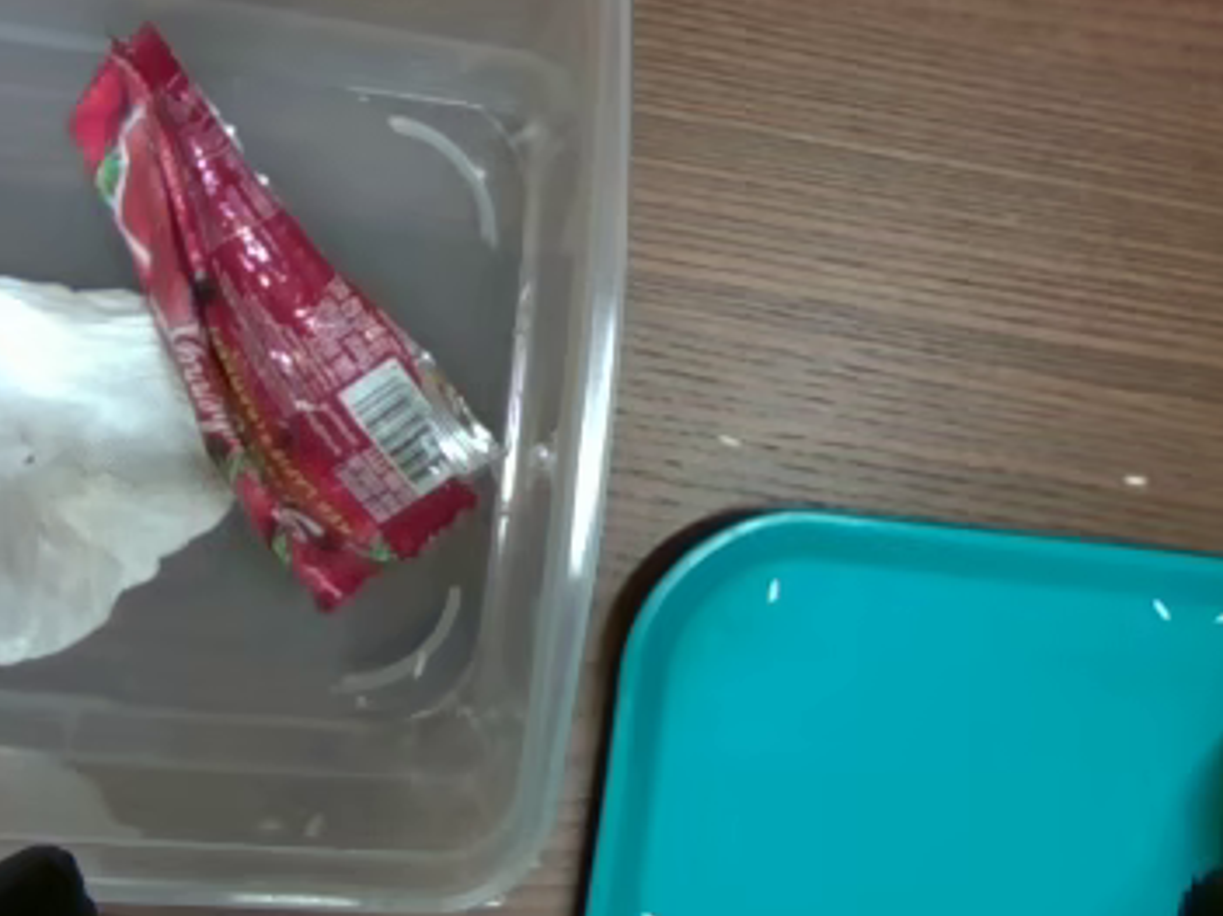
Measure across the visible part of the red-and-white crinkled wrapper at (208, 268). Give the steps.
Real size ~ 13.2 cm
Edge pixels: (81, 105), (424, 545)
Size in the image = sqrt((424 - 81)**2 + (545 - 105)**2) = 558 px
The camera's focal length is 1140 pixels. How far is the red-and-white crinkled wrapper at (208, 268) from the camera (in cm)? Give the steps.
Depth = focal length * real size / size in the image = 1140 * 13.2 / 558 = 27.0 cm
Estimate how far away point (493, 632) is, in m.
0.302
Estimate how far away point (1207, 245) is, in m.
0.325
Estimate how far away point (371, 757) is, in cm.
30.1
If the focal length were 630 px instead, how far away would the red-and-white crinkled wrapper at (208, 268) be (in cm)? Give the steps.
Depth = focal length * real size / size in the image = 630 * 13.2 / 558 = 14.9 cm
